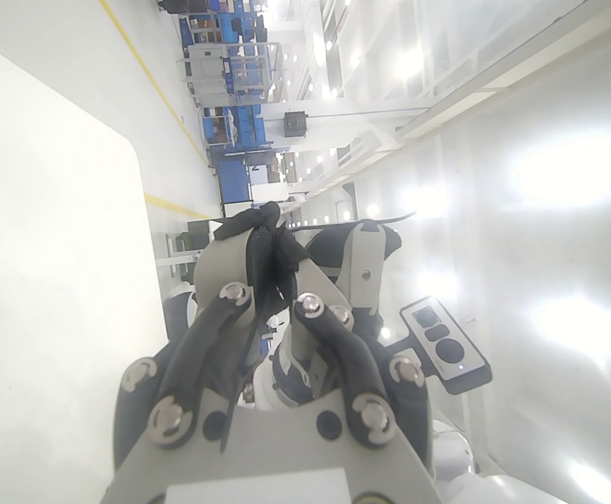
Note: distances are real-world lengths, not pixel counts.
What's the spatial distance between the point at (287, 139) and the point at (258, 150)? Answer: 0.92 m
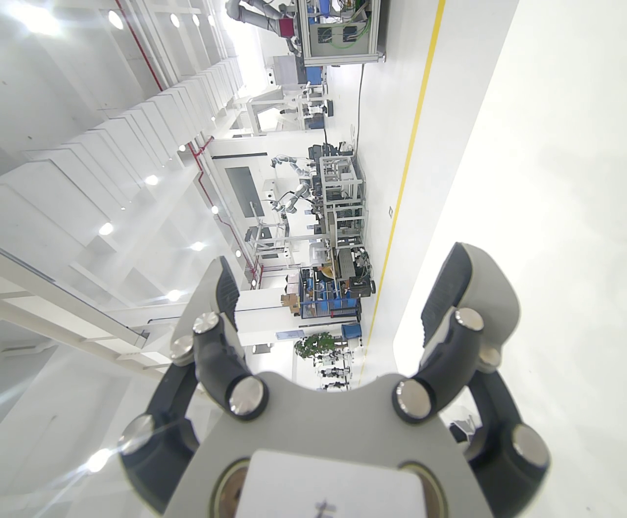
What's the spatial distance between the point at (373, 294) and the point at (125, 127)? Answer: 5.87 m
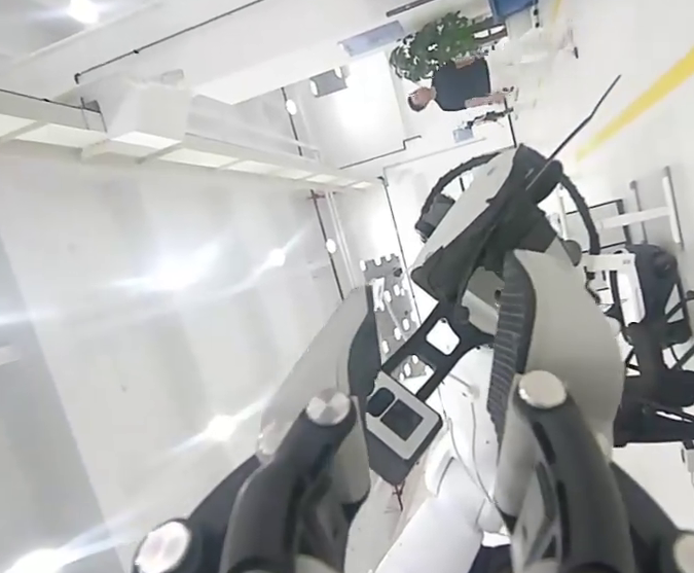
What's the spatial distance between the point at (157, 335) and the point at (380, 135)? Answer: 5.39 m
